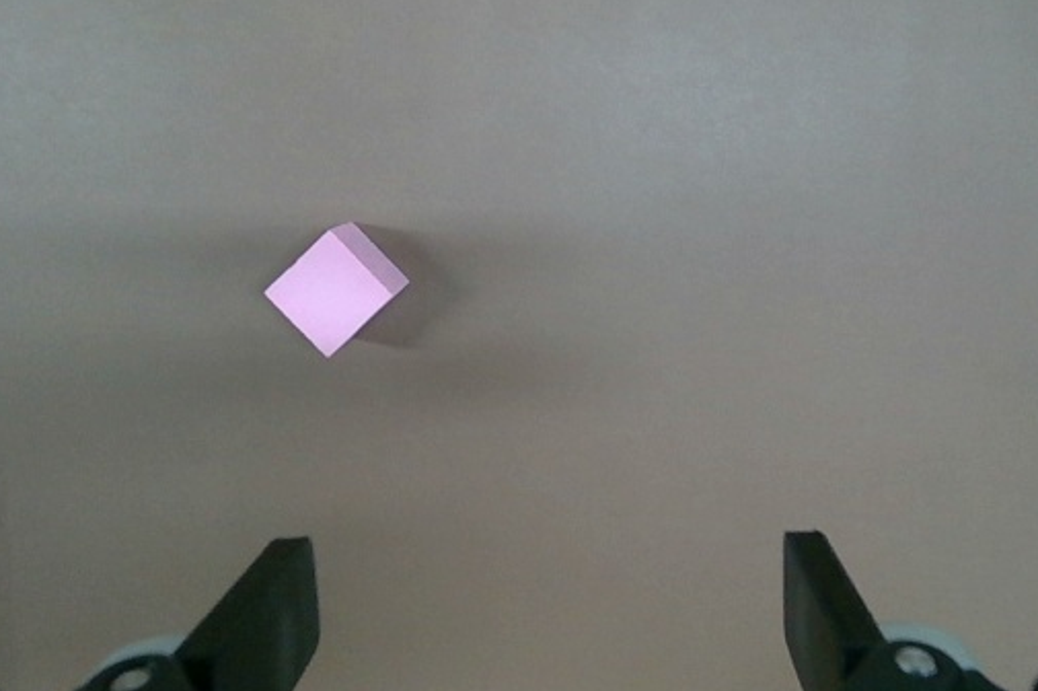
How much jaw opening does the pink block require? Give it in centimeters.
7.3 cm
